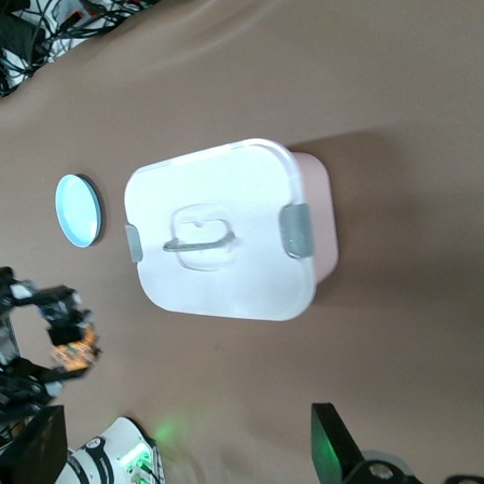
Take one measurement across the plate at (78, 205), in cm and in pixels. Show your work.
Real size: about 18.3 cm
Edge pixels: (74, 175), (83, 247)
Size in the image = sqrt((83 - 74)^2 + (247 - 175)^2) = 73 px
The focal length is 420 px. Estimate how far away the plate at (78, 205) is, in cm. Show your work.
Depth = focal length * real size / size in the image = 420 * 18.3 / 73 = 105.3 cm
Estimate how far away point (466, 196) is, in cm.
51.0
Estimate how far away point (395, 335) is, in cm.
61.0
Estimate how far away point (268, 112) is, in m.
0.656
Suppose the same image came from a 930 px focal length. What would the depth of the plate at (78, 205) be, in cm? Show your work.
Depth = focal length * real size / size in the image = 930 * 18.3 / 73 = 233.1 cm
